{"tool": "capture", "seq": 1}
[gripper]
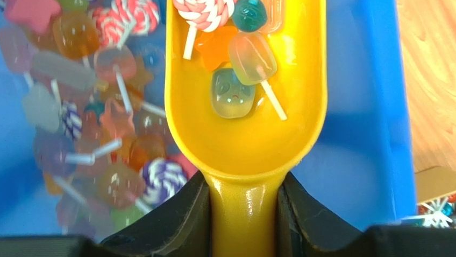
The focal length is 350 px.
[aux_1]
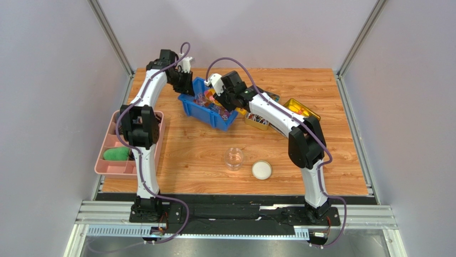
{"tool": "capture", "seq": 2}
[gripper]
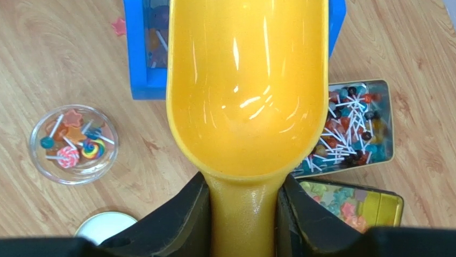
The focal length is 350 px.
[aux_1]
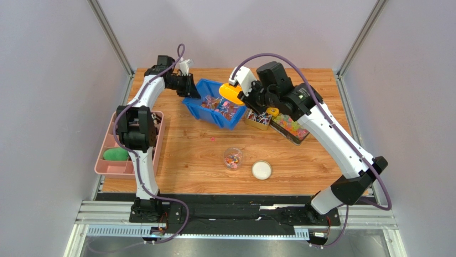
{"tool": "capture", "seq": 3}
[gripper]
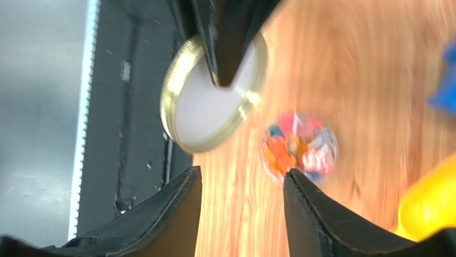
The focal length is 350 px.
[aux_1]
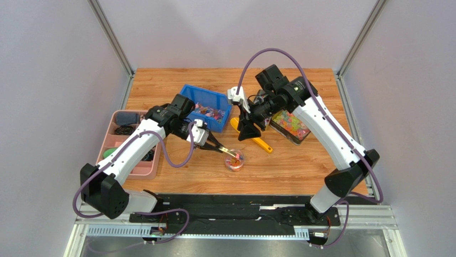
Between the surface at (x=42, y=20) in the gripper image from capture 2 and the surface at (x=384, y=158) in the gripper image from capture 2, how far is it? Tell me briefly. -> Just about 47.1 centimetres.
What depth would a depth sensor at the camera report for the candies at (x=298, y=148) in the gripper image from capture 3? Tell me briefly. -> Approximately 38.0 centimetres.
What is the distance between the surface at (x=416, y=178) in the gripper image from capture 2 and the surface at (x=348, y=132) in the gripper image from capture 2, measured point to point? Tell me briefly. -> Just about 15.9 centimetres.
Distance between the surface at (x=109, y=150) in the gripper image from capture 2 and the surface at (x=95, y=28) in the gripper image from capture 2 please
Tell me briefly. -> Around 14.6 centimetres, point to point.
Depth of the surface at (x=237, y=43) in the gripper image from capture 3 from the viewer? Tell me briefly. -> The depth is 17.8 centimetres.
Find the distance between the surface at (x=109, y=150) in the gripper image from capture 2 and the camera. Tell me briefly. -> 42.2 centimetres from the camera.
